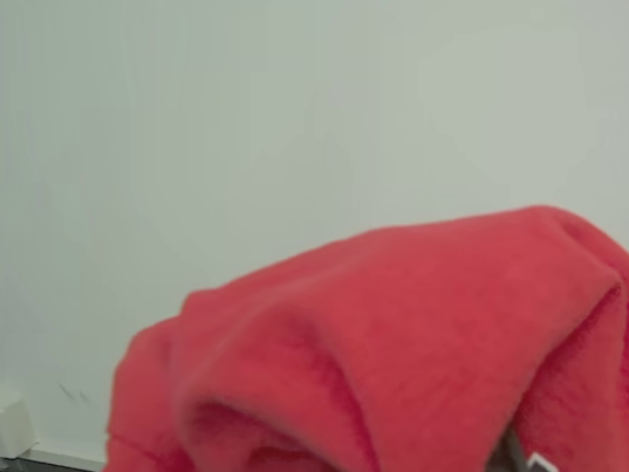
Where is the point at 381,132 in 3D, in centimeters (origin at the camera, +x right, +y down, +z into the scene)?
(7.2, -11.0, 64.7)

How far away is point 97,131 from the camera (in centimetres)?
81.8

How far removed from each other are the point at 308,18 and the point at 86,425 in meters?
0.725

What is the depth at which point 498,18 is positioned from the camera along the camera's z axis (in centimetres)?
56.8

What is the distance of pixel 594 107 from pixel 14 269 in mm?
834

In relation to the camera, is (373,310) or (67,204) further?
(67,204)

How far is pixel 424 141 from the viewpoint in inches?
24.69

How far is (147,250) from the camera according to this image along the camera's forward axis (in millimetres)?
833

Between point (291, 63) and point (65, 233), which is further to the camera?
point (65, 233)

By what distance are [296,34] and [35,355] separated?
66.1 centimetres

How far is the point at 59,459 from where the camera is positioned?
39.79 inches

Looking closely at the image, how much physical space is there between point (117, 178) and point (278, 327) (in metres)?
0.780

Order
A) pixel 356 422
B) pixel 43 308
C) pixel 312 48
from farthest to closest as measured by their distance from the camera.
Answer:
pixel 43 308
pixel 312 48
pixel 356 422

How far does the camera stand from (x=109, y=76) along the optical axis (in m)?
0.790

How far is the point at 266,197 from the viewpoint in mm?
731

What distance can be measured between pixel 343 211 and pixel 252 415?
1.990ft

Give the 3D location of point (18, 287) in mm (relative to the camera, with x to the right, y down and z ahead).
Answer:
(-435, 84, 961)

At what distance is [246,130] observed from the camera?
2.368 ft

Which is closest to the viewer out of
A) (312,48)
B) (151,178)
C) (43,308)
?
(312,48)

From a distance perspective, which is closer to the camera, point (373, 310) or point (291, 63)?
point (373, 310)

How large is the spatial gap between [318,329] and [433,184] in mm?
569

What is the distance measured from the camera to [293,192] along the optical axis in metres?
0.713

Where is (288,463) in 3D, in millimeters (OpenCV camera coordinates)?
(-5, 34, 84)
